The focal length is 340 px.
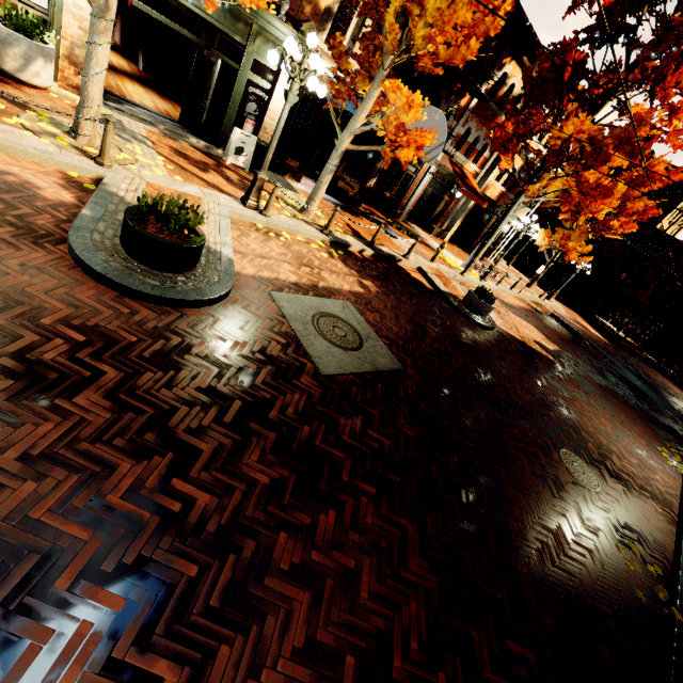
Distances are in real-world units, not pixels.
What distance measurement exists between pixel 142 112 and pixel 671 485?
1785cm

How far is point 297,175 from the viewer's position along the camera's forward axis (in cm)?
1311

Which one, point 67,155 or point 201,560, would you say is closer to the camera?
point 201,560

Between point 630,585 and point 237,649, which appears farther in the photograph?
point 630,585

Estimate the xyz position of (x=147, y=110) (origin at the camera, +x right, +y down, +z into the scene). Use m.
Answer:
(-5.75, -6.86, 10.14)

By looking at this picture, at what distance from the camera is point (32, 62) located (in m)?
7.08

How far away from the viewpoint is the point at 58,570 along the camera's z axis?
7.14ft

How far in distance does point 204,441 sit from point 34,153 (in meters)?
5.76

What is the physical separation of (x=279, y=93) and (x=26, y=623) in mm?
12694

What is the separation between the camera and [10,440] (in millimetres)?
2566

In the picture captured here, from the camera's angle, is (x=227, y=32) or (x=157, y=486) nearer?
(x=157, y=486)

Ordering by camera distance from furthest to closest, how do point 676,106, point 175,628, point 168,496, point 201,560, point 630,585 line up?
point 676,106, point 630,585, point 168,496, point 201,560, point 175,628

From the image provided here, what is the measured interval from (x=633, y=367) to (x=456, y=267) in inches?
606

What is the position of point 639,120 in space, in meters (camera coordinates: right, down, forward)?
(9.76, -7.24, 11.17)

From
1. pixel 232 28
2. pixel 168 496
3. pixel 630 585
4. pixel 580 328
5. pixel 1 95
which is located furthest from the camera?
pixel 580 328

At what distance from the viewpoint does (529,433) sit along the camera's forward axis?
7.12 meters

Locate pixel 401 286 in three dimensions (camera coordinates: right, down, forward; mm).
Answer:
(1833, -1671, 10383)

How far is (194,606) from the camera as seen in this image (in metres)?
2.38

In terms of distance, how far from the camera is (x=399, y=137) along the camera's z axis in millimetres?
8438

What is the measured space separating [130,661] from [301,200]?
38.2ft

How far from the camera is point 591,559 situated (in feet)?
16.4

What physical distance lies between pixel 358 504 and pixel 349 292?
16.9ft

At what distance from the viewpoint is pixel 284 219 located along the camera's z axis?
916cm
